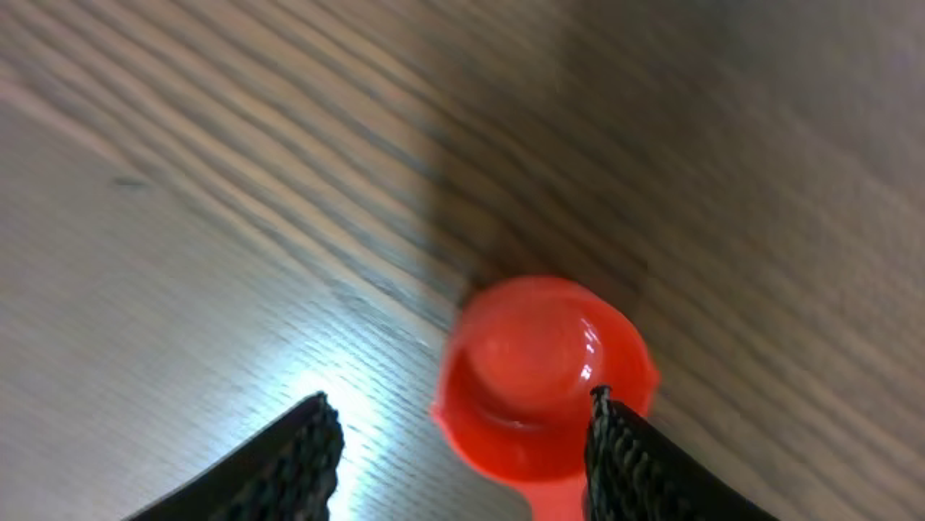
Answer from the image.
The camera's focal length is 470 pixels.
**Question:** How much more forward travel do the fingers need to be level with the red scoop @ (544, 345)? Roughly is fine.
**Answer:** 6 cm

**Question:** Please say whether the red scoop lies to the right of the robot's hand. Answer yes or no.
**Answer:** Yes

